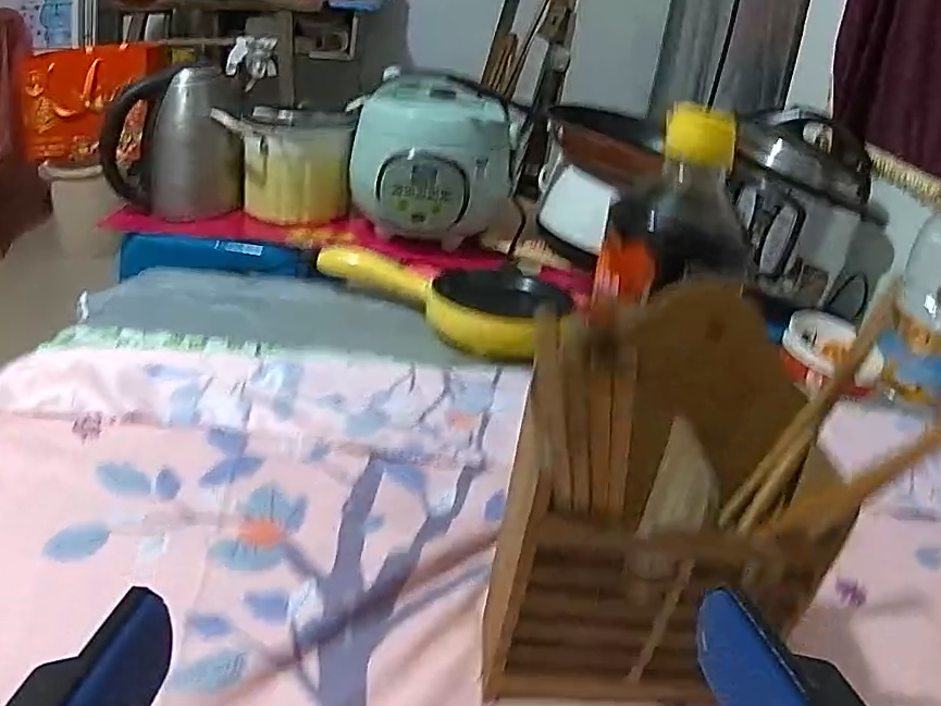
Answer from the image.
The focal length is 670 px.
To place the kettle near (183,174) at the rice cooker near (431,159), the robot would have to move it horizontally to the right in the image.
the depth move for the slatted wooden utensil holder near (594,601) to reach the kettle, relative to the camera, is farther
direction to move the slatted wooden utensil holder near (594,601) to reach the rice cooker, left or right: left
Relative to the rice cooker, the slatted wooden utensil holder near (594,601) in camera depth is closer.
In image terms, the vertical direction the slatted wooden utensil holder near (594,601) must move to reach the kettle is up.
